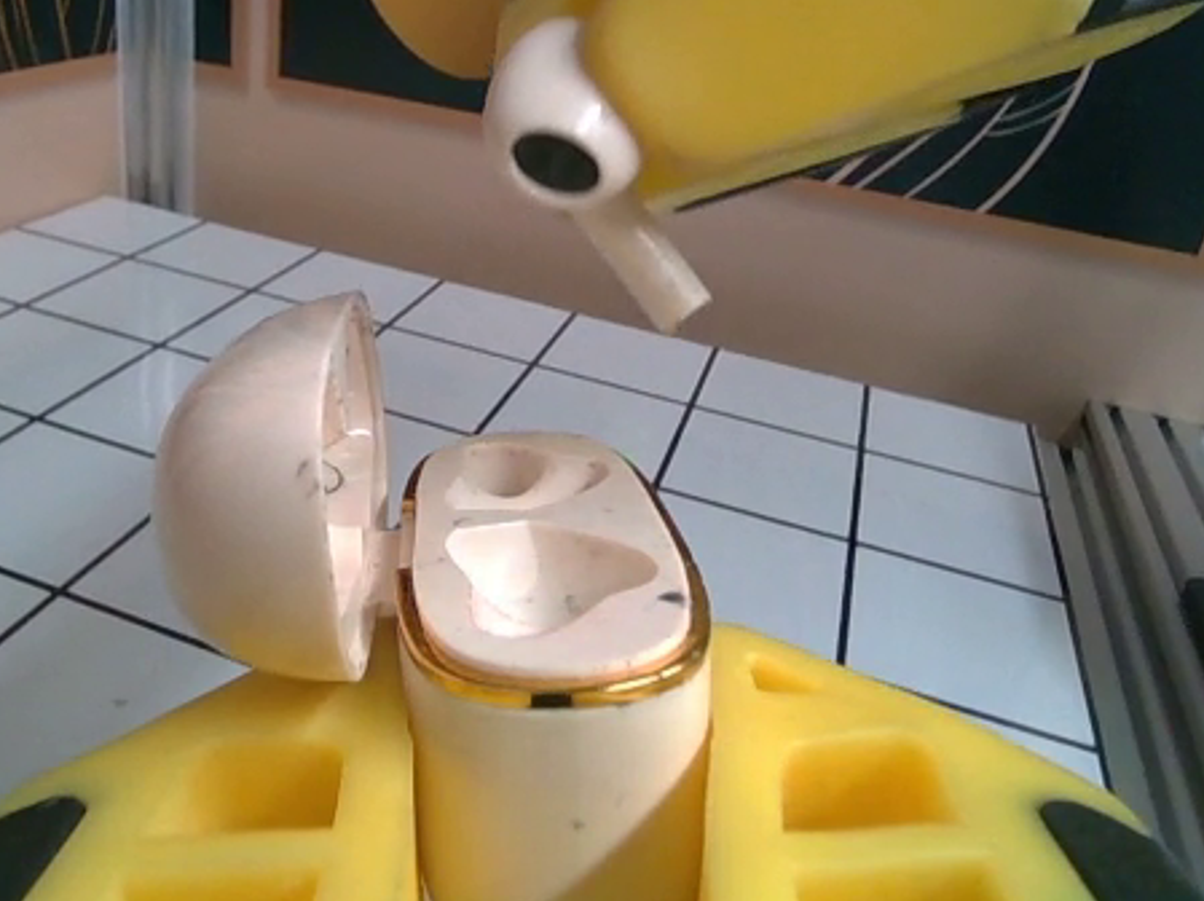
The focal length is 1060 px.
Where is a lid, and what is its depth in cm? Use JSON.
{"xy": [272, 462], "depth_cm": 6.6}
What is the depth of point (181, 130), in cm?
86.4
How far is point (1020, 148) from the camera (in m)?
0.677
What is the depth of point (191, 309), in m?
0.676
